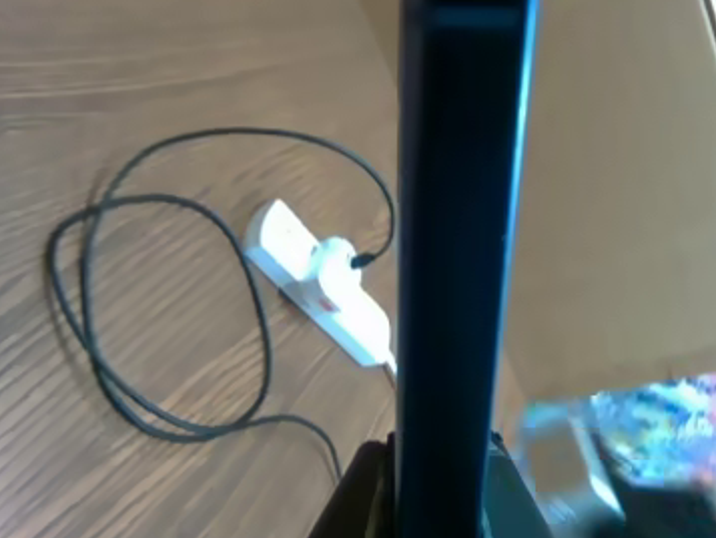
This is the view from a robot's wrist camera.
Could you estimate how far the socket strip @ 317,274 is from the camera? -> About 585 millimetres.
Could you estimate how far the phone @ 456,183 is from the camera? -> About 53 millimetres.
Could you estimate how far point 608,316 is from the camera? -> About 999 millimetres.
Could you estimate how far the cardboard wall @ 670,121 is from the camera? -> About 863 millimetres.
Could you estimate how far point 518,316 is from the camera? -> About 1055 millimetres.
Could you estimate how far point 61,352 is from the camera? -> About 410 millimetres.
